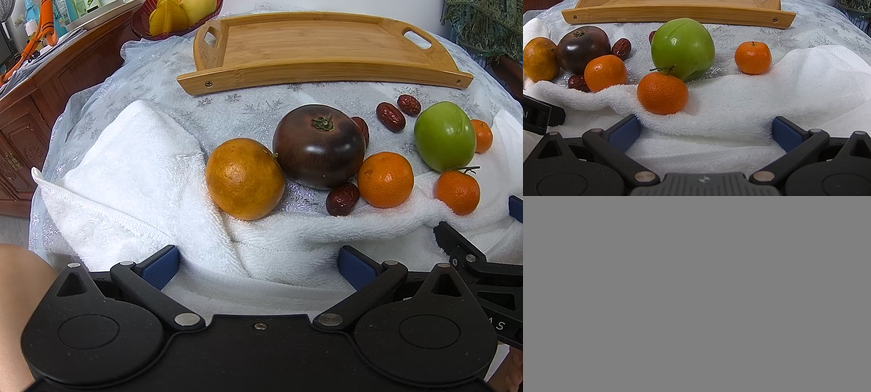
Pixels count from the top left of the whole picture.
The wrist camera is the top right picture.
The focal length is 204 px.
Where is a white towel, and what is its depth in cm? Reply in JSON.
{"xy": [817, 86], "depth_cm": 17.4}
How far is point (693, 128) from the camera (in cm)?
13.3
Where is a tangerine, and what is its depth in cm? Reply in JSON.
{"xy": [662, 93], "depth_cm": 13.9}
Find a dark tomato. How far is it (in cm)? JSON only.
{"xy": [583, 48], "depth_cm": 17.2}
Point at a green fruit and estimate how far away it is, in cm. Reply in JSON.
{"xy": [683, 49], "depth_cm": 15.7}
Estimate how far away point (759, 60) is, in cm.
18.5
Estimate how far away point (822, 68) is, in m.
0.197
